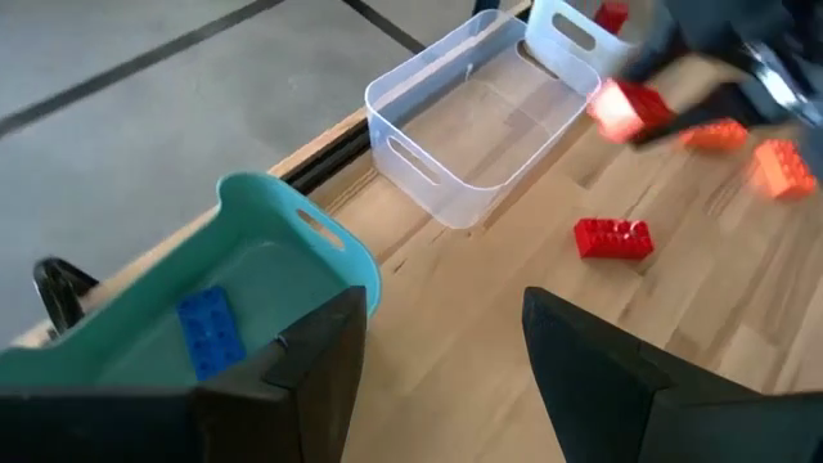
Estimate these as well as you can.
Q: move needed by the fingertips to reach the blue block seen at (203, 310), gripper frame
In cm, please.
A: 16.4 centimeters to the left, 9.9 centimeters down and 16.7 centimeters forward, relative to the hand.
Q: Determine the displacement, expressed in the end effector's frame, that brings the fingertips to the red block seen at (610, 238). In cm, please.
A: Using the gripper's own axes, the move from the fingertips to the red block seen at (610, 238) is 16.7 centimeters to the right, 7.6 centimeters down and 25.7 centimeters forward.
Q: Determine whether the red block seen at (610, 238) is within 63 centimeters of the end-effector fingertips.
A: Yes.
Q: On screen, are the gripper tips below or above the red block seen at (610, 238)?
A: The gripper tips appear below the red block seen at (610, 238) in the image.
